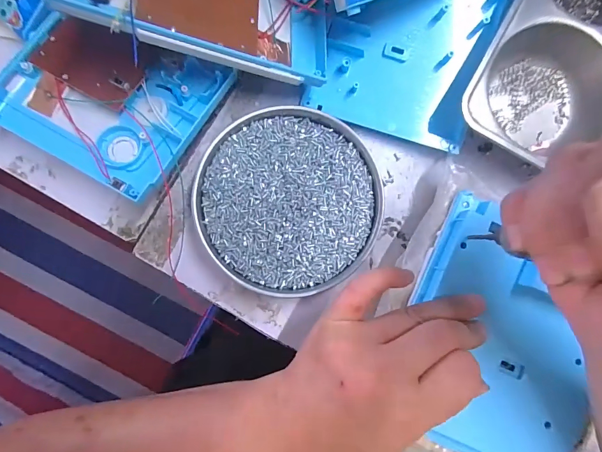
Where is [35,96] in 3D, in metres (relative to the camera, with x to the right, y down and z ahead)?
(-0.188, -0.092, 0.258)

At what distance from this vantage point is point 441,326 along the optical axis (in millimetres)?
199

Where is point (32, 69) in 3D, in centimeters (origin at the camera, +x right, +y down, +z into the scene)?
(-19.0, -11.1, 25.8)

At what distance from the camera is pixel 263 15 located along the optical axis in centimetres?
25.5

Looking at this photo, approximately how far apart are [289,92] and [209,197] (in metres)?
0.10

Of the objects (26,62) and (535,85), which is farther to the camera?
(535,85)

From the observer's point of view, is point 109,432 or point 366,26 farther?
point 366,26

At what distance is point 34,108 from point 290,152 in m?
0.18

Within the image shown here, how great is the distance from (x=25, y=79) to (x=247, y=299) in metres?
0.23

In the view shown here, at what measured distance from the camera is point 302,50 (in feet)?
0.86

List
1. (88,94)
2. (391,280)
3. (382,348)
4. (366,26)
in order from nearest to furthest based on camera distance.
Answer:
(382,348) → (391,280) → (88,94) → (366,26)

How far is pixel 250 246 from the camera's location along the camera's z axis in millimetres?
279

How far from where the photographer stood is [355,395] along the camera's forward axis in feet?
0.60

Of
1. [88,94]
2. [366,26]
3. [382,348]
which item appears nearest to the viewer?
[382,348]

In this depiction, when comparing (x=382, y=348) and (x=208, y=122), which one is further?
(x=208, y=122)

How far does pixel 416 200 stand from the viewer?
29.4cm

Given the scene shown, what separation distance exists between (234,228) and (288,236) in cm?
4.2

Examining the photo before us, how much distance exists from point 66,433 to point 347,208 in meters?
0.24

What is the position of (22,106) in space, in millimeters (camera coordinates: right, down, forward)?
(-197, -84, 257)

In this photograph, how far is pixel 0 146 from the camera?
28.0 cm

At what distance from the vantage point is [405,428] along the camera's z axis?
17.9cm

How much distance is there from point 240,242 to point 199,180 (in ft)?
0.18

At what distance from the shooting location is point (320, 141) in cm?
28.0
